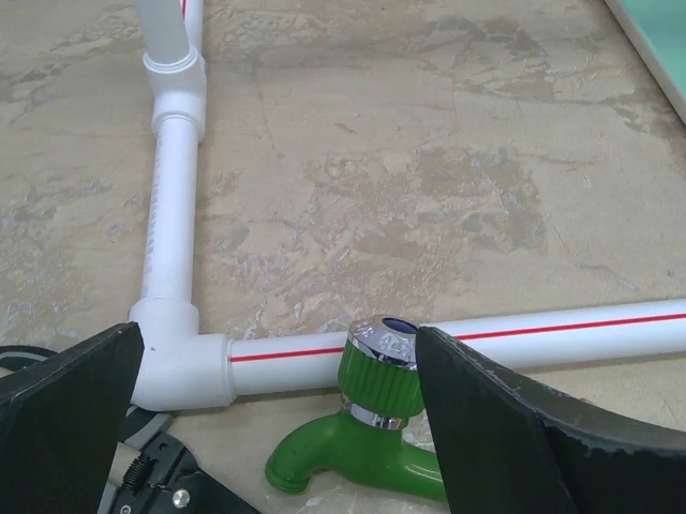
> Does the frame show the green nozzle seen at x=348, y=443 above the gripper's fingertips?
no
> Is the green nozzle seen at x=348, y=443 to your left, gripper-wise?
no
